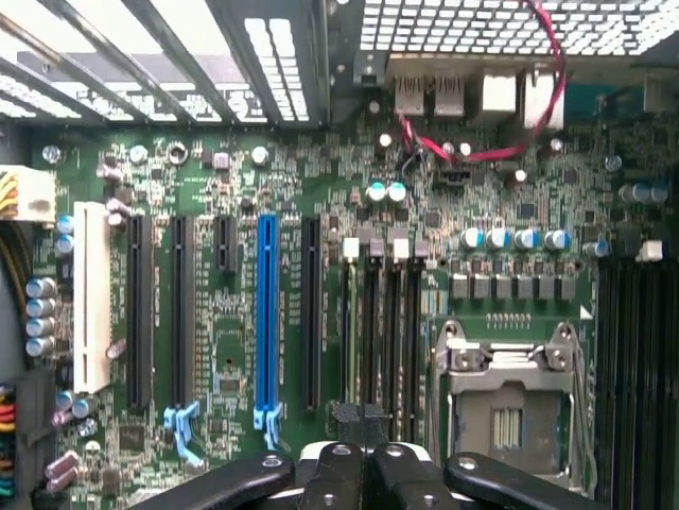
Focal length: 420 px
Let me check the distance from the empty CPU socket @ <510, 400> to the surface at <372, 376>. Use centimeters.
6.8 centimeters.
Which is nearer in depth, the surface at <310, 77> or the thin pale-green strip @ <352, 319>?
The surface at <310, 77>.
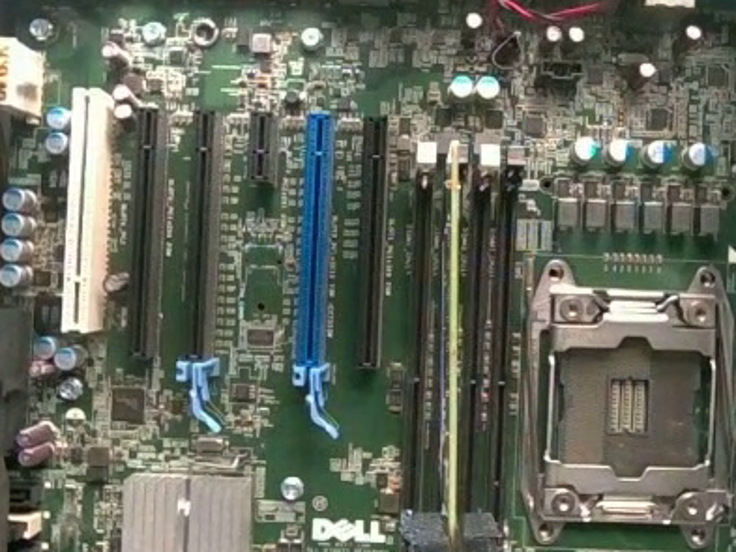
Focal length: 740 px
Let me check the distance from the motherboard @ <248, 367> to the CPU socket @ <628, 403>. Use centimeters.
14.0 centimeters.
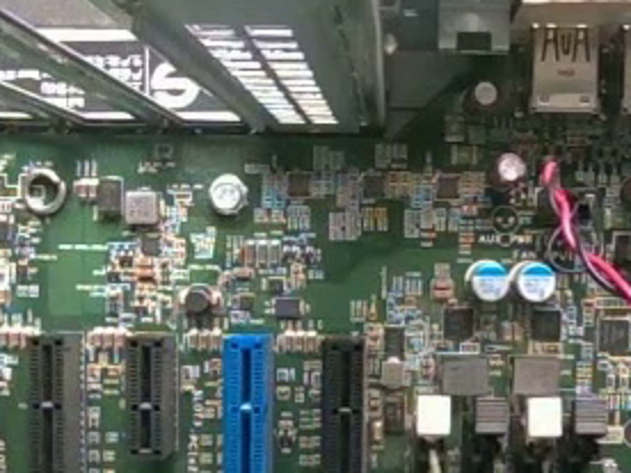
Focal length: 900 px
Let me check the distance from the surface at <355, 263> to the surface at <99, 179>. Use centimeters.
5.8 centimeters.
